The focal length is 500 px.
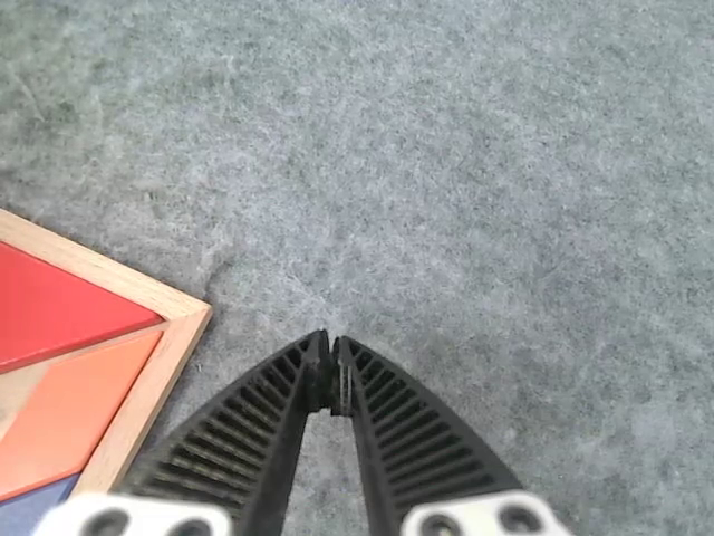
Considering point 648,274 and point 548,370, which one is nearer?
point 548,370

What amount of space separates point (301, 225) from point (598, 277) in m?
0.128

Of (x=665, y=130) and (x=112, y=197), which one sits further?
(x=665, y=130)

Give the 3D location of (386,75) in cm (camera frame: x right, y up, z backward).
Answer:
(0.8, 8.9, -23.1)

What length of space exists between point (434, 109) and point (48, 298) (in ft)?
0.562

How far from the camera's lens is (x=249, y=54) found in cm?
22.2

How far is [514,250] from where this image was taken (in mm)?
213

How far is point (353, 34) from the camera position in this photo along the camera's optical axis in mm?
235

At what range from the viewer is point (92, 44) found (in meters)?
0.210

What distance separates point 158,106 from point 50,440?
13.0cm

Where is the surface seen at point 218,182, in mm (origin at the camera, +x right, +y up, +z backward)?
(-60, 34, -200)

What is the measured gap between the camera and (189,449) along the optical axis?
89mm

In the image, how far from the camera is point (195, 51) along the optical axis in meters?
0.217

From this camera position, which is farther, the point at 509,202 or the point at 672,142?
the point at 672,142

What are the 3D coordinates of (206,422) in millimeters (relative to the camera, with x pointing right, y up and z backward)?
(-31, -29, -95)

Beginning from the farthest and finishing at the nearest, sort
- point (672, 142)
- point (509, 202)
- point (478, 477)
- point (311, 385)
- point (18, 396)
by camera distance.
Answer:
point (672, 142), point (509, 202), point (18, 396), point (311, 385), point (478, 477)

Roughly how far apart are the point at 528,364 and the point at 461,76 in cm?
13.6

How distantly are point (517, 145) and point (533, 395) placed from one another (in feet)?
0.367

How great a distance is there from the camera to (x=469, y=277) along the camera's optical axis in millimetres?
205

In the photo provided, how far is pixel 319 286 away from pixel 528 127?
0.126 metres

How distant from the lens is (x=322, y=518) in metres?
0.167

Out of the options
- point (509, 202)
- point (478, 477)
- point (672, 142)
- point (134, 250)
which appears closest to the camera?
point (478, 477)

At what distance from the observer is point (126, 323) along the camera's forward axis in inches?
6.75
